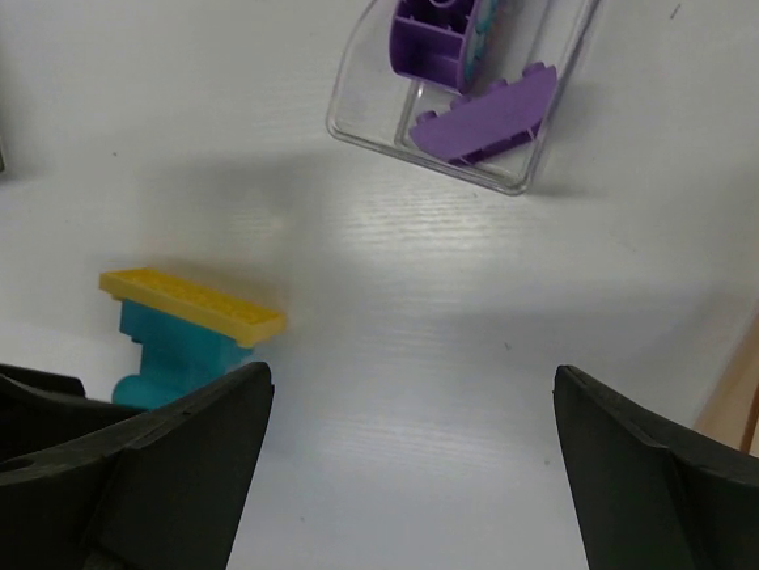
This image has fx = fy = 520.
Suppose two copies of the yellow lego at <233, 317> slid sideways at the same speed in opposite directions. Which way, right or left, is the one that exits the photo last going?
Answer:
Right.
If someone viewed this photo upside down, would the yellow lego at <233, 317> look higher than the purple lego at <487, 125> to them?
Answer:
Yes.
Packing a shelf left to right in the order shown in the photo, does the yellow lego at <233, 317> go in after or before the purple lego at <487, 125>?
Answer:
Before.
